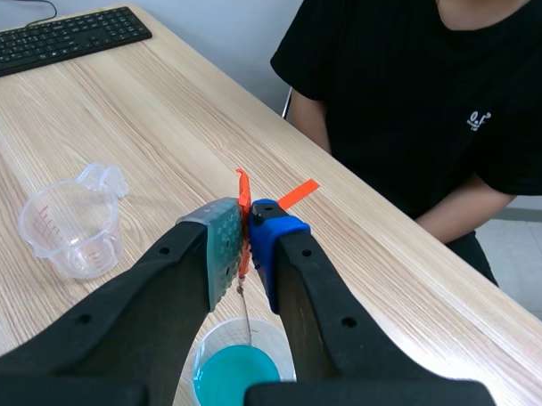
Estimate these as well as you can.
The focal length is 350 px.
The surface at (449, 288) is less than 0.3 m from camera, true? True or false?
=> false
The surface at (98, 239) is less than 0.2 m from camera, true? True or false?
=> false
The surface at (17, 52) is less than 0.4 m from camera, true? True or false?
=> false
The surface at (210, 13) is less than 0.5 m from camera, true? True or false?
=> false
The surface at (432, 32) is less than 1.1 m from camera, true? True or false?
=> true
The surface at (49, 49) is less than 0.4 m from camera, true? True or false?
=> false
